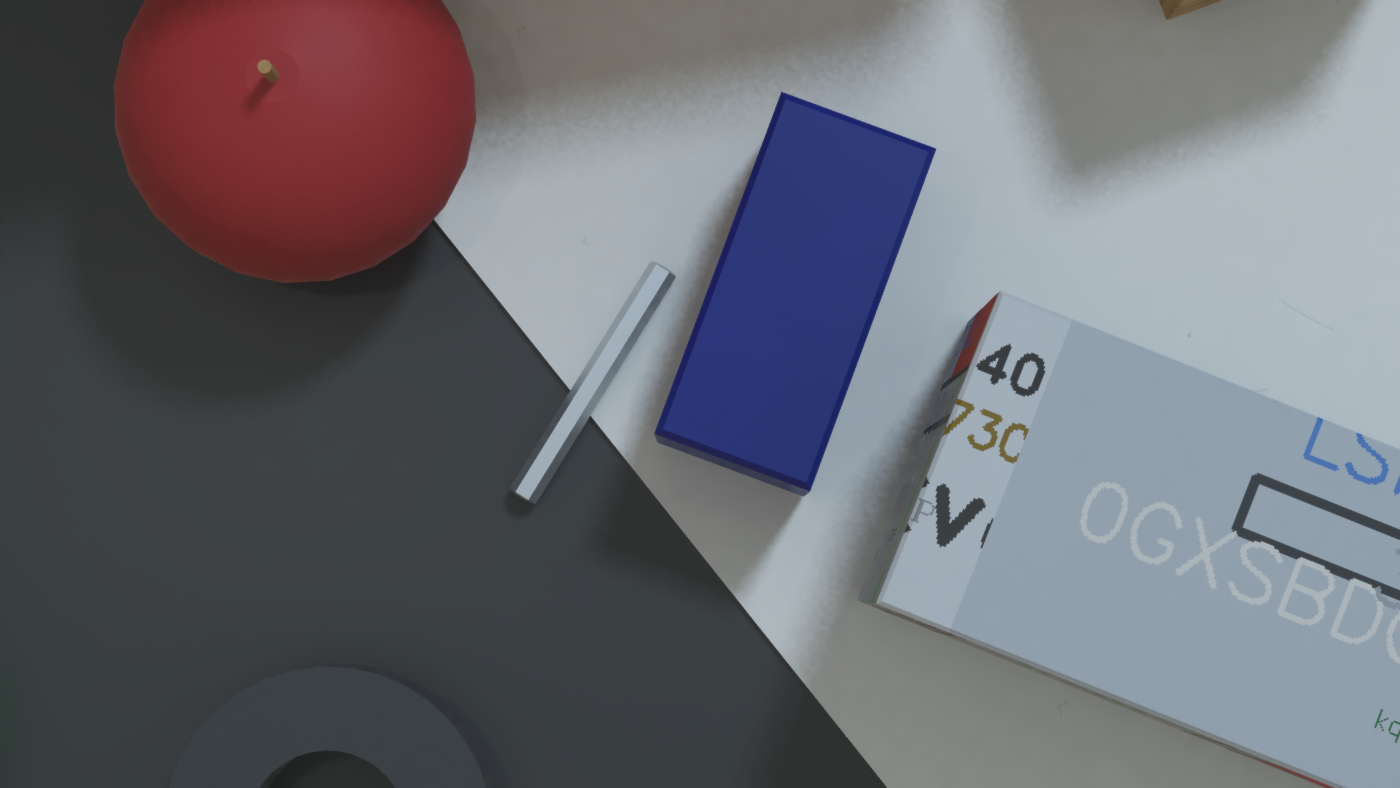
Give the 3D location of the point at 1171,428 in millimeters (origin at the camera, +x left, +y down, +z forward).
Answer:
(-86, 6, 546)

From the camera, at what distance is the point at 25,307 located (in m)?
0.620

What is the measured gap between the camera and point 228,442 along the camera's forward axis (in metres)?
0.618

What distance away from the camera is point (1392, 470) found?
21.49 inches

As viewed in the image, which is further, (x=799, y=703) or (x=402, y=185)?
(x=799, y=703)

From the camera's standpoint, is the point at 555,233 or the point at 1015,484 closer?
the point at 1015,484

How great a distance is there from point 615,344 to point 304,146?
86 mm

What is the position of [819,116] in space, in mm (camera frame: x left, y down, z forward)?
(-23, -53, 579)

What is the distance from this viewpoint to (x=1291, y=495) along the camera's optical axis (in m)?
0.546

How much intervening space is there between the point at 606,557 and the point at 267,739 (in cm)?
7.8

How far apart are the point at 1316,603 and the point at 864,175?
0.387 feet

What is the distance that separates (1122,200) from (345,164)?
164 millimetres

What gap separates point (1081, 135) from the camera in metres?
0.620

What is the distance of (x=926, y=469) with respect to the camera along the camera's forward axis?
1.822ft

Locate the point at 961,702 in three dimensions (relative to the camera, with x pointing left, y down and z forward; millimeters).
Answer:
(-53, 63, 613)

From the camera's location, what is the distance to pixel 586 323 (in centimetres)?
61.8

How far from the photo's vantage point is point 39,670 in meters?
0.616

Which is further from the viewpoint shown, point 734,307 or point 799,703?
point 799,703

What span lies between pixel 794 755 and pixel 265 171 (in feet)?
0.532

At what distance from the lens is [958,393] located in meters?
0.550

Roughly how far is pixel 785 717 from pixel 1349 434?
0.443ft
